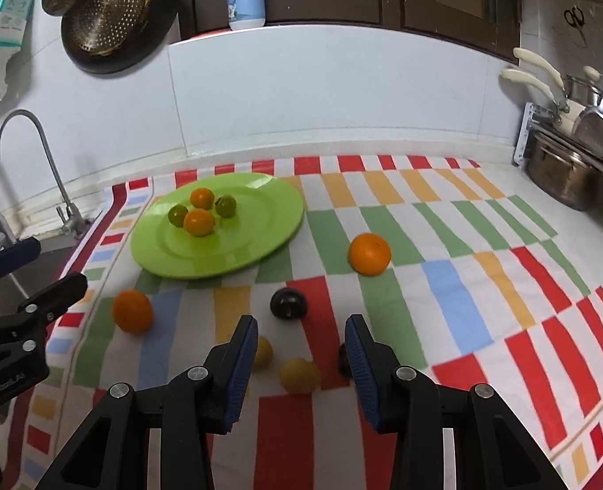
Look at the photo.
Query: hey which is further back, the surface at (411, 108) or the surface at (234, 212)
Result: The surface at (411, 108)
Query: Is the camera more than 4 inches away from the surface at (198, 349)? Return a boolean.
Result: True
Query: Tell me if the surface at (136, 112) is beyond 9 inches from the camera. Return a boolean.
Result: True
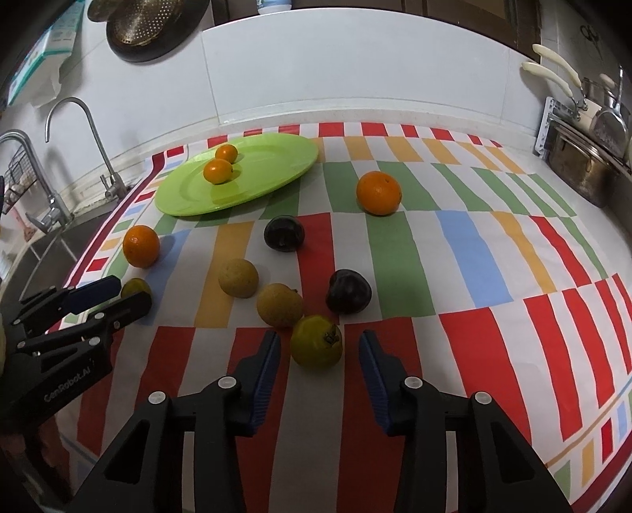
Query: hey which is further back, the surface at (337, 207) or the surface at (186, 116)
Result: The surface at (186, 116)
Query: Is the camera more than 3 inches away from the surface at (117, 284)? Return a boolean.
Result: True
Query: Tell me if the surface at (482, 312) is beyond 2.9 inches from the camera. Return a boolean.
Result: True
